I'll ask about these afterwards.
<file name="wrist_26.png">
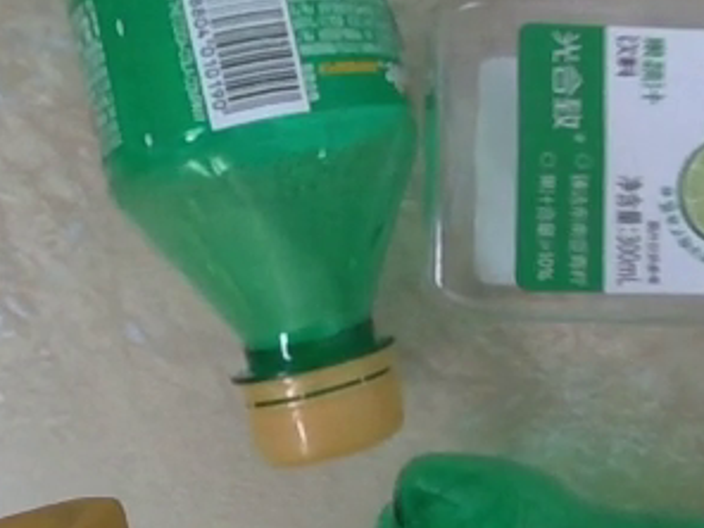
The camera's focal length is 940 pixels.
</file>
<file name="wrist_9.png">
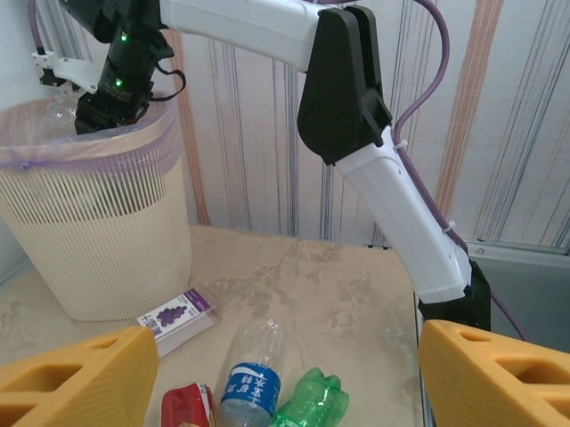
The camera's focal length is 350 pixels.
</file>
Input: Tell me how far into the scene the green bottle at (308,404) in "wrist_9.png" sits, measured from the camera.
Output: About 0.373 meters.
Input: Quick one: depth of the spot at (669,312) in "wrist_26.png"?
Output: About 0.217 meters.
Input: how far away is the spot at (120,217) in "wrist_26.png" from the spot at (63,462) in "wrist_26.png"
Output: About 0.057 meters.
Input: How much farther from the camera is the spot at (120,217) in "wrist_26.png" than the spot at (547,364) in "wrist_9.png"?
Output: 0.153 meters.
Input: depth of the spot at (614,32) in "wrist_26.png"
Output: About 0.176 meters.
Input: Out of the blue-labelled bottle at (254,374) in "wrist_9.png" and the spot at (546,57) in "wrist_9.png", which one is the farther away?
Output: The spot at (546,57) in "wrist_9.png".
